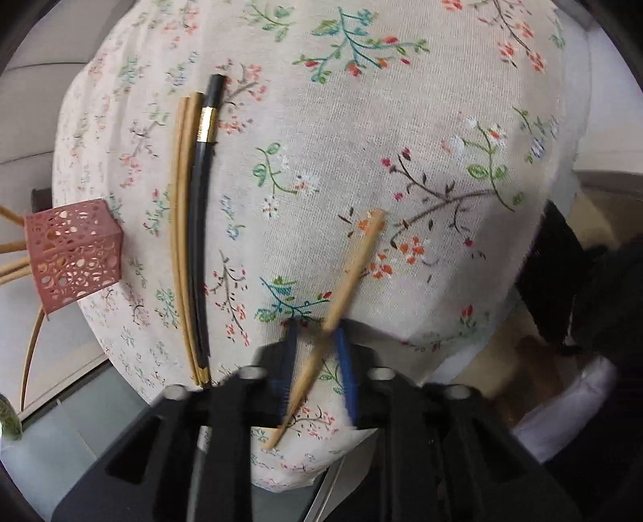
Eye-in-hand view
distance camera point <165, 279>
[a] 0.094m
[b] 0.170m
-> [b]
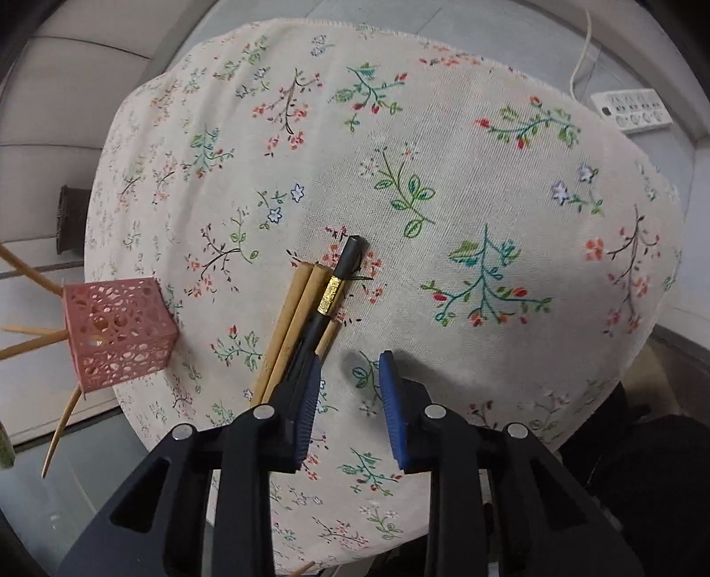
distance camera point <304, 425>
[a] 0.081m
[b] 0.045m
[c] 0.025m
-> [a]
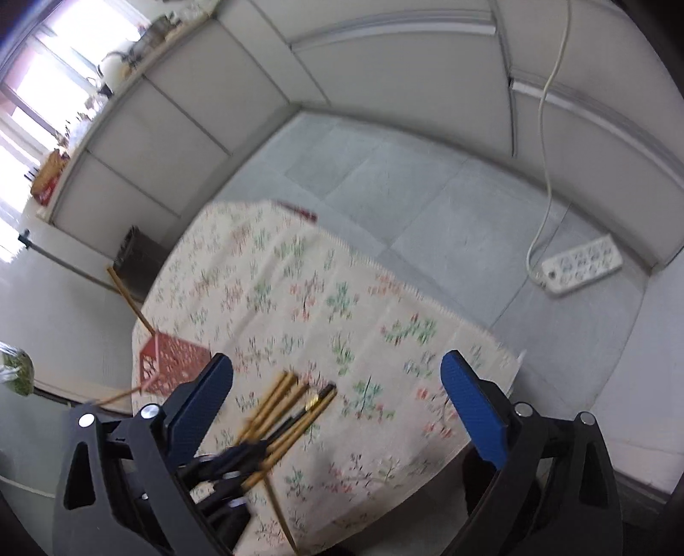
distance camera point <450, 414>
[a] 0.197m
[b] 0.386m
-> [a]
